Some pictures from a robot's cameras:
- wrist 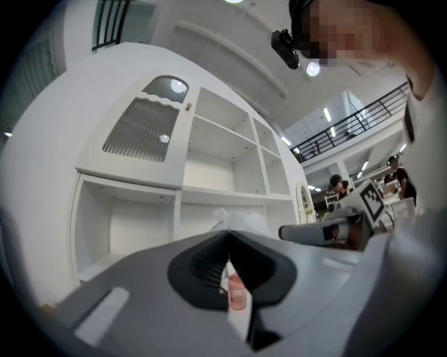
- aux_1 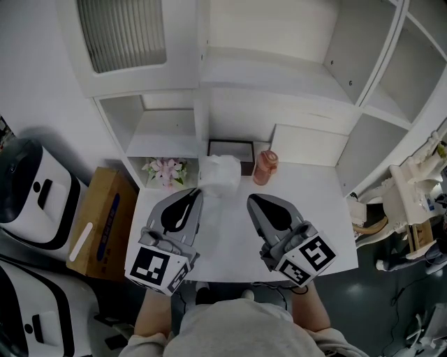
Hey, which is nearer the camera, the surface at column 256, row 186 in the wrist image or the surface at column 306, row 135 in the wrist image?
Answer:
The surface at column 256, row 186 in the wrist image.
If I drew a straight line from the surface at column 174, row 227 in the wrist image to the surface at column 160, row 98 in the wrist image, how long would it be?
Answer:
46.5 centimeters.
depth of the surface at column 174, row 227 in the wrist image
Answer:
24.0 centimeters.
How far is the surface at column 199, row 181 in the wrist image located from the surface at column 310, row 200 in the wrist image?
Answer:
211.9 centimeters.
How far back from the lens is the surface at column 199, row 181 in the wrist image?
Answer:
58.7 centimeters.
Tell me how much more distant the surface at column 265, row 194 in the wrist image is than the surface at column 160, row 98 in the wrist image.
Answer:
17.9 centimeters.
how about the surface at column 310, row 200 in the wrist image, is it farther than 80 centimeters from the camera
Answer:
Yes.
